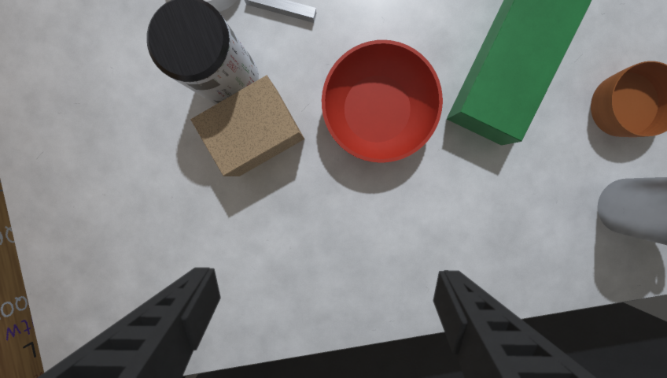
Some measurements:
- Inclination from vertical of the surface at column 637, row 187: 3 deg
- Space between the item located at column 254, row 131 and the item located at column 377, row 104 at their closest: 3 cm
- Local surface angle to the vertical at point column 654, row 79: 9 deg
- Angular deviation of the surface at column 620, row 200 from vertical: 3 deg
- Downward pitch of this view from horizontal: 87 deg
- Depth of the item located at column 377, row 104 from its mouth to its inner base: 4 cm
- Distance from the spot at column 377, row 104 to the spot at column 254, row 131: 15 cm
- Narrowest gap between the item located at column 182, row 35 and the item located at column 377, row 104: 8 cm
